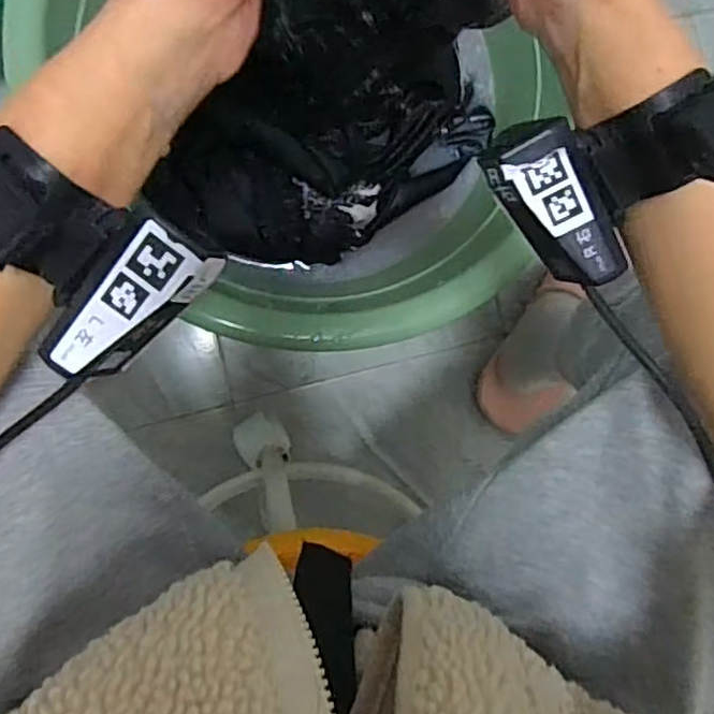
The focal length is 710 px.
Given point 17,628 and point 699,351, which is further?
point 17,628

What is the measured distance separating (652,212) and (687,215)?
13 millimetres

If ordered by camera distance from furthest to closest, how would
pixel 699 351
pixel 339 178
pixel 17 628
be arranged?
pixel 339 178 > pixel 17 628 > pixel 699 351

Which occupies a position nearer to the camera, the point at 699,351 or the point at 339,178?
the point at 699,351

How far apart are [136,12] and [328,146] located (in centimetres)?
45.5

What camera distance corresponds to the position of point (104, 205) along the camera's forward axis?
24.1cm

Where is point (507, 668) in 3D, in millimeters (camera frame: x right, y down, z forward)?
(53, 108, 271)

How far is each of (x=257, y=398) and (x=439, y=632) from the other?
1.652 ft

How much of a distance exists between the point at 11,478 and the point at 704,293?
302mm

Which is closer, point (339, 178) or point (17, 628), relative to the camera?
point (17, 628)

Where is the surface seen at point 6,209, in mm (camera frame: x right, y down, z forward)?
(-113, -49, 221)

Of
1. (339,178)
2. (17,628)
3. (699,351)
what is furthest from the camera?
(339,178)

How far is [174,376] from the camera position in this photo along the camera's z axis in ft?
2.45

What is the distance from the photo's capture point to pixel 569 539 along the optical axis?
1.318 ft

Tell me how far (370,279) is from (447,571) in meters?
0.33

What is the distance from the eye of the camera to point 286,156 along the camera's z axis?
0.66 metres

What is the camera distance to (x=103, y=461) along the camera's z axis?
14.44 inches

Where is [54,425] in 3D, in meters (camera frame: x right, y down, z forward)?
(-0.144, 0.029, 0.337)

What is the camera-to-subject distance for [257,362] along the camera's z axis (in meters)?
0.76

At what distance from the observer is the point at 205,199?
0.66 meters

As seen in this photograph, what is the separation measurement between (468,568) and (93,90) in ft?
1.12

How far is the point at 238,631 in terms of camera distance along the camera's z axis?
254 mm

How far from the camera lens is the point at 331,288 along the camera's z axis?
0.70m
